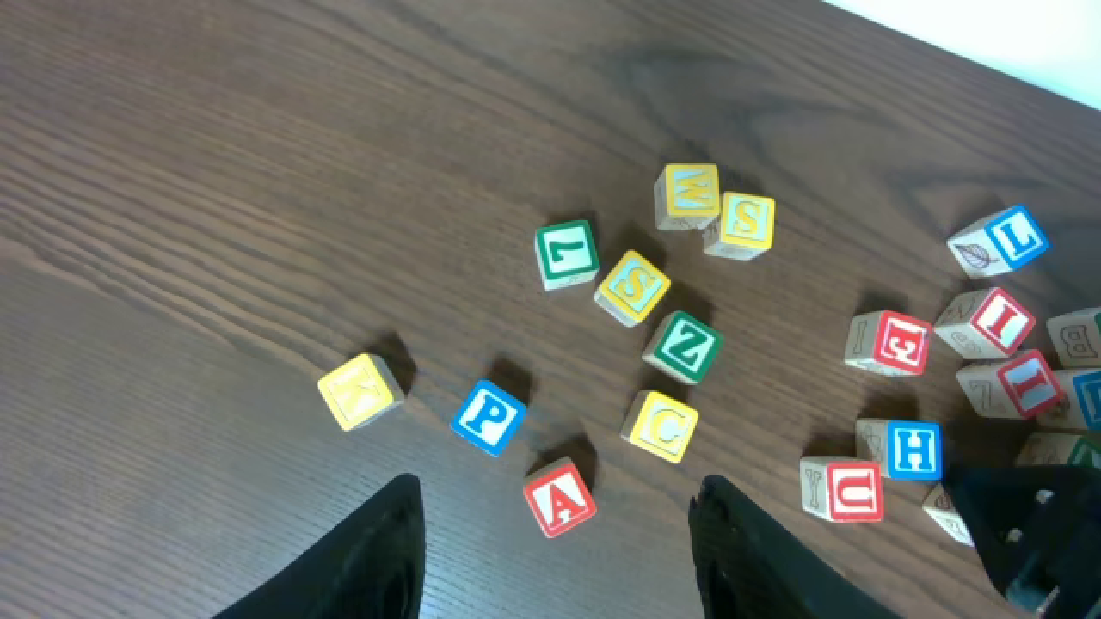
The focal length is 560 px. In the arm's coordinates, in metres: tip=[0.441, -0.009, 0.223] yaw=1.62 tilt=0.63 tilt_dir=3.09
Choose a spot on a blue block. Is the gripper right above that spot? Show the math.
Blue block: at (487, 422)
Where the gripper would land: (521, 436)
Offset right in the picture ≈ -0.018 m
Offset up in the picture ≈ 0.009 m
Picture right, in the arm's axes = (cos(yaw), sin(yaw)) = (cos(1.62), sin(1.62)) = (-0.049, 0.999)
Picture up, in the arm's axes = (-sin(yaw), cos(yaw)) = (-0.999, -0.049)
Move = offset right × picture right + offset up × picture up = -0.018 × (-0.049, 0.999) + 0.009 × (-0.999, -0.049) = (-0.008, -0.018) m
Goal = tip + move = (0.441, -0.009) + (-0.008, -0.018) = (0.433, -0.027) m
Distance to move = √((-0.008)² + (-0.018)²) = 0.01970 m
Lined up (within 0.02 m)? 0.01970 < 0.02, so yes
